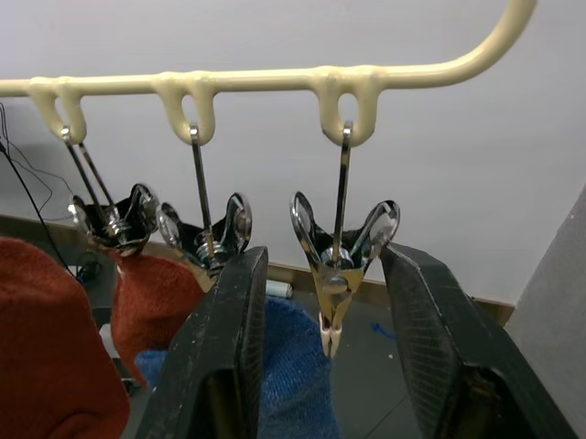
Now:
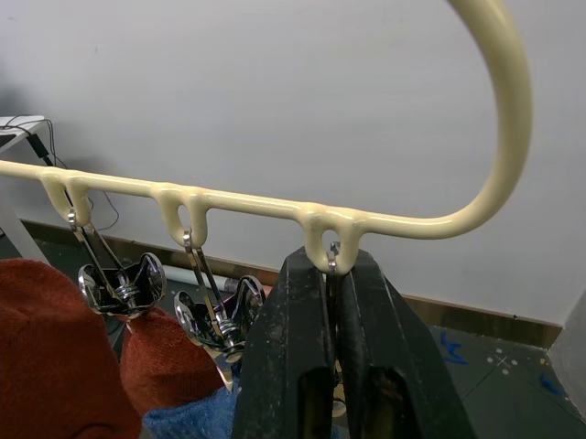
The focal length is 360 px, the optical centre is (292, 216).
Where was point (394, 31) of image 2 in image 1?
[358, 19]
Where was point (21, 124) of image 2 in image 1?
out of view
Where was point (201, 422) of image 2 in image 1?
moved
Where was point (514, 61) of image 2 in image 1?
out of view
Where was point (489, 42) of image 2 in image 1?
out of view
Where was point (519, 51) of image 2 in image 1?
out of view
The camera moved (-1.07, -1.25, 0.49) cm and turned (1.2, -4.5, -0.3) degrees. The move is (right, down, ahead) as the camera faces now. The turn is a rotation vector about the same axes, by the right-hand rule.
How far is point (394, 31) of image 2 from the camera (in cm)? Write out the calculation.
In image 1: (358, 19)
Lens distortion: small
Corrected for the turn = (358, 19) rotated by (-1.2, 4.5, 0.3) degrees = (388, 26)
Disparity in x = 388 - 394 = -6 px, too small to triangulate
Estimated depth ≈ 68.2 cm
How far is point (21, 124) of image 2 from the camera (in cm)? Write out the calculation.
In image 1: out of view, so can't triangulate
Estimated depth ≈ 88.8 cm
